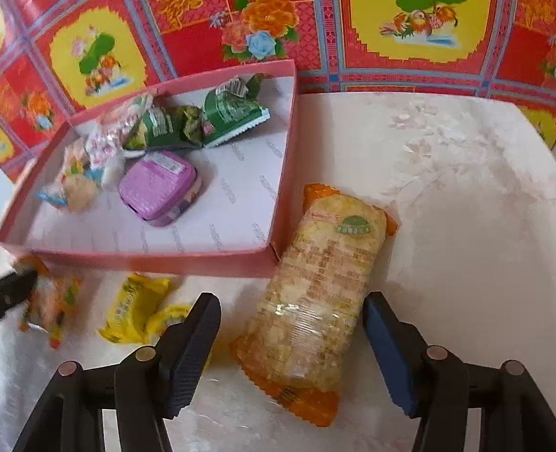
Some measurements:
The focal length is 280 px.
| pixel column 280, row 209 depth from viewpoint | 13 centimeters |
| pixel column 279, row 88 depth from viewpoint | 22 centimeters |
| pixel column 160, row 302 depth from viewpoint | 14 centimeters |
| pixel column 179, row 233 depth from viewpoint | 16 centimeters |
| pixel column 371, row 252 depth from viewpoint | 12 centimeters |
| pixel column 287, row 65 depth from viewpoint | 20 centimeters |
